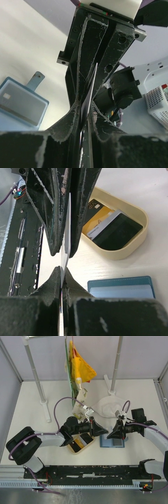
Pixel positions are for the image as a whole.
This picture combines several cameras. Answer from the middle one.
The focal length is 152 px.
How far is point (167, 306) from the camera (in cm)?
21.9
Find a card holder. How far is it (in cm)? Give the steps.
Location: (121, 282)
Edges: (87, 287), (153, 287)
Apparent size = 153 − 87 = 66 px
True size ≈ 10.3 cm
Distance = focal length × true size ÷ apparent size = 152 × 10.3 ÷ 66 = 23.7 cm
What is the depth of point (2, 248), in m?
0.421
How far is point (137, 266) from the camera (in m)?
0.260
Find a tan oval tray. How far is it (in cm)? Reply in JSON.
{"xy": [132, 250], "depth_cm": 26.0}
